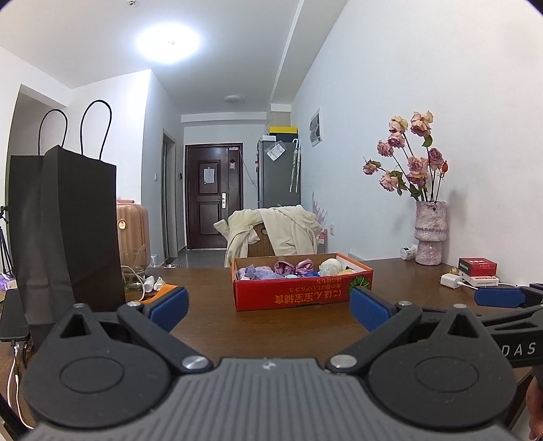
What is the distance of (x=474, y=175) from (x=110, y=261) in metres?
1.037

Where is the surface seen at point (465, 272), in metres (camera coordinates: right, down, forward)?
(0.567, 0.134, 0.568)

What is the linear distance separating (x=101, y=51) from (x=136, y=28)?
1.929 ft

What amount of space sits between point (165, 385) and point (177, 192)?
461.4cm

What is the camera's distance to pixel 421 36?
70.5 centimetres

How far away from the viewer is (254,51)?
2.315 metres

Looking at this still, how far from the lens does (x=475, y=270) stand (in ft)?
1.734

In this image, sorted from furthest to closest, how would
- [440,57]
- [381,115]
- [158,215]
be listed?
[158,215]
[381,115]
[440,57]

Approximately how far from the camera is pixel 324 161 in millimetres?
2267

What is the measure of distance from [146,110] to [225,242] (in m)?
2.898

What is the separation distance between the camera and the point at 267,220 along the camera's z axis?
138.2cm

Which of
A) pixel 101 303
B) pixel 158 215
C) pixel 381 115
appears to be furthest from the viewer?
pixel 158 215

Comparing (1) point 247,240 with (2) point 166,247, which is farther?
(2) point 166,247

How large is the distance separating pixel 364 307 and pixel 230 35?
8.967 feet

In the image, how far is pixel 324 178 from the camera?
90.91 inches

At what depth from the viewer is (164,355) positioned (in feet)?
0.198

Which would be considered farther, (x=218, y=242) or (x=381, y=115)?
(x=218, y=242)

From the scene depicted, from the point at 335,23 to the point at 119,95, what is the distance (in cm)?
254.9

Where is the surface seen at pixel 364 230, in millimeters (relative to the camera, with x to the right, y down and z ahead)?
(592, 29, 1522)

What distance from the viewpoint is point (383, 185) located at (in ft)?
2.749

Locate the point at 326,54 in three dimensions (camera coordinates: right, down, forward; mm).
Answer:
(511, -1576, 1901)

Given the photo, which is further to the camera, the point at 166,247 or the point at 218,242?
the point at 218,242

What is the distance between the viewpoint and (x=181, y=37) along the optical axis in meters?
1.905
